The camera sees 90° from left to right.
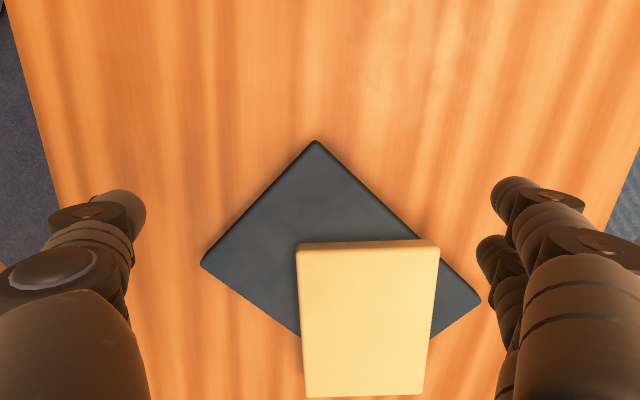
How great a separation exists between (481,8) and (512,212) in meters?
0.23

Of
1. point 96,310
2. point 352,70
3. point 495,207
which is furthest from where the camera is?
point 352,70

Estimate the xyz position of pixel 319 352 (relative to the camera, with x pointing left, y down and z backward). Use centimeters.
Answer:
(0.1, 16.7, -35.2)

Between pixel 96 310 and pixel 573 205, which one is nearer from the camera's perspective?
pixel 96 310

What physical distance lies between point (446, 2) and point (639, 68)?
0.19 metres

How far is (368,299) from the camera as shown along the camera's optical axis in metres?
0.33

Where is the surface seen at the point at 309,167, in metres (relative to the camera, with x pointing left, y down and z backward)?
(0.010, -0.030, -0.297)

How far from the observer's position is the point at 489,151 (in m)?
0.32

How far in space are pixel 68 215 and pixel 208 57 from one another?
212mm

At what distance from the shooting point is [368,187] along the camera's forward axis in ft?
1.08

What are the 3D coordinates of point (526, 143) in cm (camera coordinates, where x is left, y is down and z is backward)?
(-20.2, -5.5, -31.5)

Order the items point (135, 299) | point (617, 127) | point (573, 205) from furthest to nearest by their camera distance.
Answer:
point (135, 299)
point (617, 127)
point (573, 205)

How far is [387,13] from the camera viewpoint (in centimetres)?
27.2

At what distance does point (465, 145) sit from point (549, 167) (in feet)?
0.30

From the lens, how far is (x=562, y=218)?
0.10 meters

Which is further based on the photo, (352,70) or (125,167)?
(125,167)

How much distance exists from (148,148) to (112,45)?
0.300 feet

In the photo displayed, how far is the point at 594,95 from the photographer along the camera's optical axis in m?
0.30

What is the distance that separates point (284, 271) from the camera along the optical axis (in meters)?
0.34

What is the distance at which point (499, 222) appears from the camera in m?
0.35

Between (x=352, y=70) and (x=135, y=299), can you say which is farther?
(x=135, y=299)

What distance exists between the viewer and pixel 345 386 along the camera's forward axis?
14.63 inches

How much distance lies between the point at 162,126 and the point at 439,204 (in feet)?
0.94
